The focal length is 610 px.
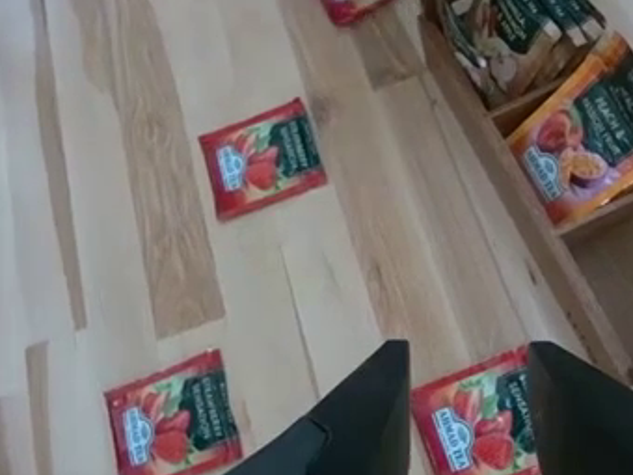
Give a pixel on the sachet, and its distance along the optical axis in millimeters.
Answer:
[479, 449], 305 millimeters

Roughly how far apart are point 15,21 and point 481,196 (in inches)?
15.73

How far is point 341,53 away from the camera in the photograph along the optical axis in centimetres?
42.4

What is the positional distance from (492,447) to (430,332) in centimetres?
7.1

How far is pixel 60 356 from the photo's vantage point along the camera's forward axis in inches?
15.82

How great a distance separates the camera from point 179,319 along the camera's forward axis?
387mm

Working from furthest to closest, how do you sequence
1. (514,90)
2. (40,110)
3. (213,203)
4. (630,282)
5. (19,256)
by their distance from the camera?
1. (40,110)
2. (19,256)
3. (213,203)
4. (514,90)
5. (630,282)

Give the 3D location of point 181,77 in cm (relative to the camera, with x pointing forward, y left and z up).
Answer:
(45.5, 9.4, 11.4)

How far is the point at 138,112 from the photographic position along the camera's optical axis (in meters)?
0.454

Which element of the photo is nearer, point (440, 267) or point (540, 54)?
point (540, 54)

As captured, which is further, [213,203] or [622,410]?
[213,203]

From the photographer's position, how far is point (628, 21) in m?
0.371

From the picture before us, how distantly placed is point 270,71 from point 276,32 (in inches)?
1.31

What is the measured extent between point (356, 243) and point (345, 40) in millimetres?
151

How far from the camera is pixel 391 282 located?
35.6cm

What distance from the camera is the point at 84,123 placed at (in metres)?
0.464

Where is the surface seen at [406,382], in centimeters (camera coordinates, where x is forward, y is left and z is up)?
(8.9, -1.4, -2.2)

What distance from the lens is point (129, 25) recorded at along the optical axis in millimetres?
488
